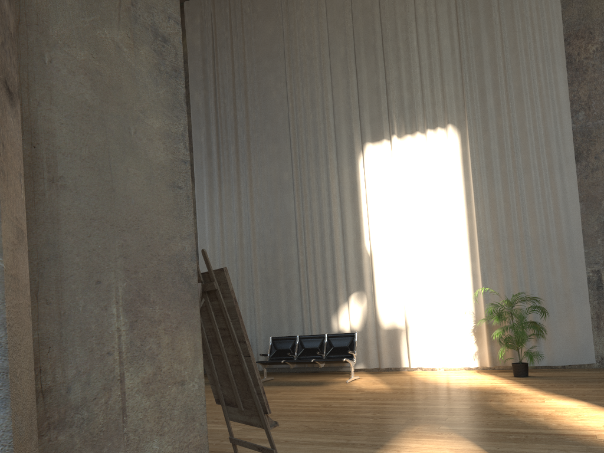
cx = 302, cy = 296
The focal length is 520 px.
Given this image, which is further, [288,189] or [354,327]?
[288,189]

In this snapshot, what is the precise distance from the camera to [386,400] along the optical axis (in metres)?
6.91

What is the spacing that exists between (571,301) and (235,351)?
707cm

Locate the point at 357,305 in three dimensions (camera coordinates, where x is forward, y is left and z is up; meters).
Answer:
(10.15, -1.09, -0.18)

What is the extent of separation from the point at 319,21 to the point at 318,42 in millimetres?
404

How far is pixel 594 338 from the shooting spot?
27.8 ft

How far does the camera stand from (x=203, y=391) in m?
2.86

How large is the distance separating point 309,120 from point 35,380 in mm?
9586

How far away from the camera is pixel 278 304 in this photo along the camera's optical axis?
10.9 m

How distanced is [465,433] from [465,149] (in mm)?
6039

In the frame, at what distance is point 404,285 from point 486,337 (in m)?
1.72

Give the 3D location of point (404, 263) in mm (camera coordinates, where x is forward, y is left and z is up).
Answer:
(9660, -1918, 608)

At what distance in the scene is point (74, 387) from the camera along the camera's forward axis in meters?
2.12

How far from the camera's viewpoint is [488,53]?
9051 millimetres

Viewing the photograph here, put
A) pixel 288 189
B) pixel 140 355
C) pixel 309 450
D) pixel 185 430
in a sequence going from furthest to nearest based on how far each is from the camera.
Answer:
1. pixel 288 189
2. pixel 309 450
3. pixel 185 430
4. pixel 140 355

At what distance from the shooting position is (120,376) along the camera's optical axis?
234 cm

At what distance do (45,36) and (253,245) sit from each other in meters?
9.07

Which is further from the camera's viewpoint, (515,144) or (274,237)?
(274,237)

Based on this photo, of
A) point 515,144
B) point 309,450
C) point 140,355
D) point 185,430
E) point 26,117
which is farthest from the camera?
point 515,144

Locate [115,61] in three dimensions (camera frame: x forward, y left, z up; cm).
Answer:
(248, 89, 112)

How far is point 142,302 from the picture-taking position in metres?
2.50

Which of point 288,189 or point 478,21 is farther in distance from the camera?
point 288,189

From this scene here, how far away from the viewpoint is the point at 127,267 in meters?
2.44
